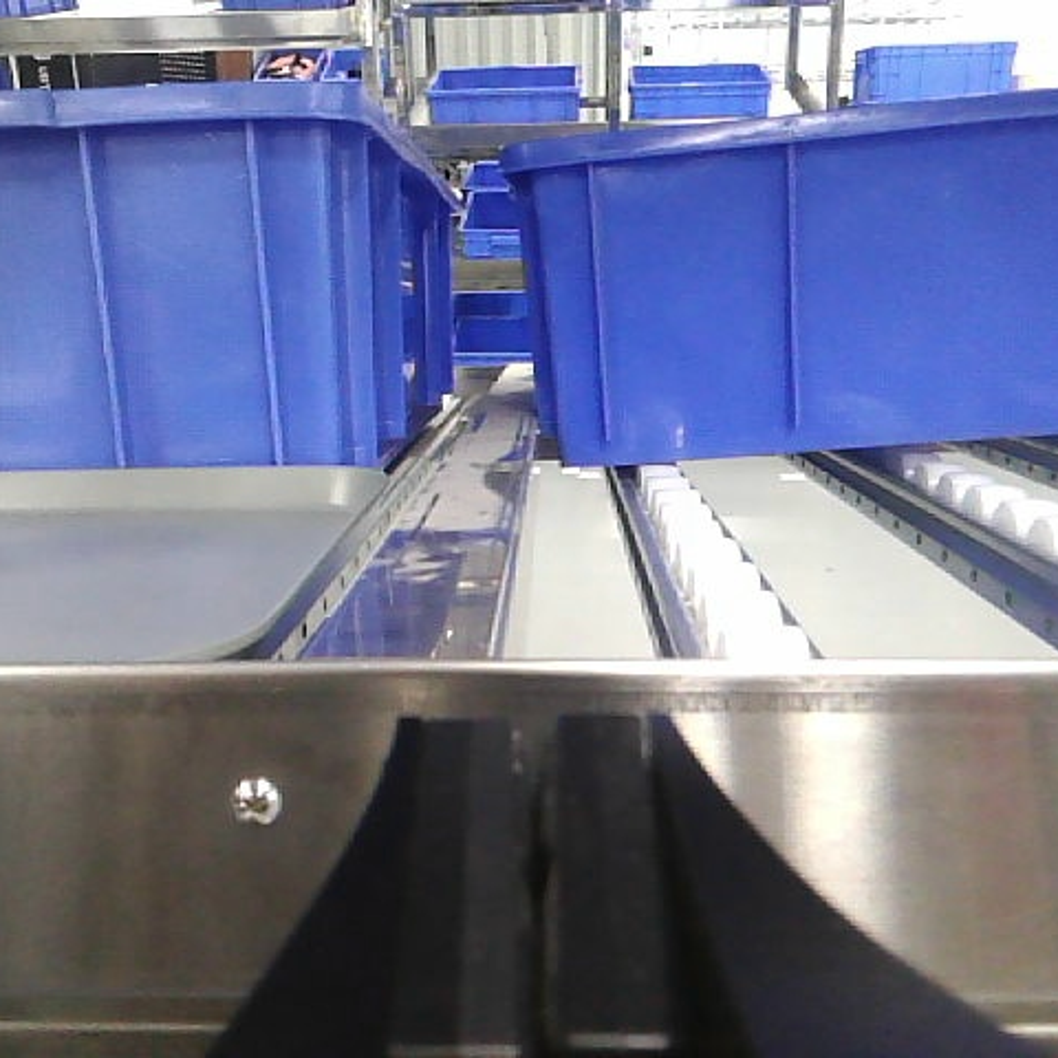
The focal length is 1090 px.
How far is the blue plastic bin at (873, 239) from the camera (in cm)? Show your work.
Physical span ≈ 17.6 cm
Endpoints: (863, 108), (891, 444)
Span in the image = √((891 - 863)² + (444 - 108)²) = 337 px
Distance = focal length · physical span / span in the image = 1090 · 17.6 / 337 = 56.9 cm
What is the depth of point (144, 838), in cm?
20.3
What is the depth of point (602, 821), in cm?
9.1
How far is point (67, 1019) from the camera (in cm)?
20.6
